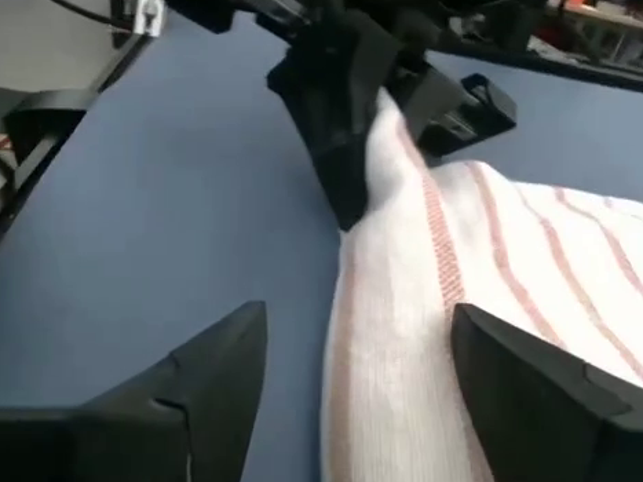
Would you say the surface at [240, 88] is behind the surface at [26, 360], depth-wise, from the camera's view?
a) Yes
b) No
a
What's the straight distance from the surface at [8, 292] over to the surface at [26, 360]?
2.7 centimeters
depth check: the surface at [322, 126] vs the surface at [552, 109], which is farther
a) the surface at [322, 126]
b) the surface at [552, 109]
b
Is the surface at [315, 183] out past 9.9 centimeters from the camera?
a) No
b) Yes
b
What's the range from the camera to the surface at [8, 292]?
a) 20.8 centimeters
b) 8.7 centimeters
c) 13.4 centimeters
c
